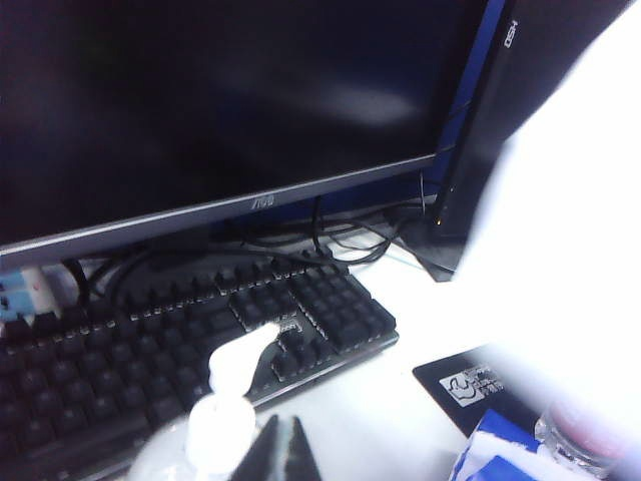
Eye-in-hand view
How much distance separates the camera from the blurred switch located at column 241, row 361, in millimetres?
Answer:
Approximately 195 mm
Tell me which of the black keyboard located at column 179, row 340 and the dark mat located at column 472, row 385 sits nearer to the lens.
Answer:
The black keyboard
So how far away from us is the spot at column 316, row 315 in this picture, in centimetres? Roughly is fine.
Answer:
Approximately 42 cm
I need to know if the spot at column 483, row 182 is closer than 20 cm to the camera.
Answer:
No
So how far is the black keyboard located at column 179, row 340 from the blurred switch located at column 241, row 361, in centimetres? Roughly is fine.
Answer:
Approximately 18 cm
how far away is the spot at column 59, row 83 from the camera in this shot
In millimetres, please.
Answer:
Approximately 236 mm
